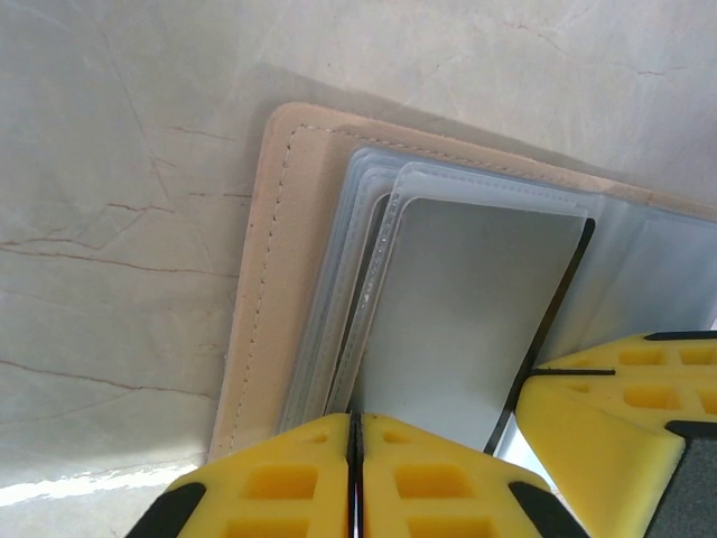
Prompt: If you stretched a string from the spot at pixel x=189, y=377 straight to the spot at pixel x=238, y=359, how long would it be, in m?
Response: 0.010

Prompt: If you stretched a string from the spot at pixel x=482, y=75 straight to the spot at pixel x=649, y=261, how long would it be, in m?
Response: 0.085

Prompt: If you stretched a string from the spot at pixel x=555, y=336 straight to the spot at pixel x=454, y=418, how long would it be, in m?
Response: 0.037

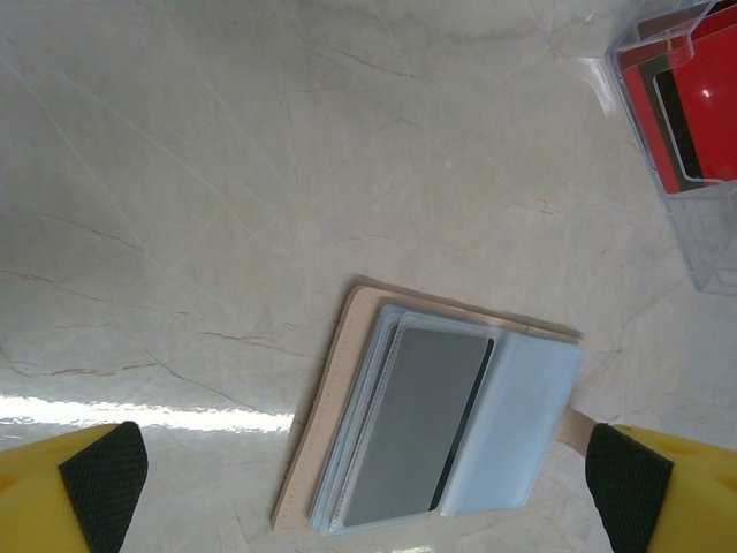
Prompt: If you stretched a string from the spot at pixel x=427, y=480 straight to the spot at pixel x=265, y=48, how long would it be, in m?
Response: 0.183

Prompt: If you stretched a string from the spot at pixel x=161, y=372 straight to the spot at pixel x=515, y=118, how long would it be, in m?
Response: 0.163

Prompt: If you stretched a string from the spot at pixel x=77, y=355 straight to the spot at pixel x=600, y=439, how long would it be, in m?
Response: 0.133

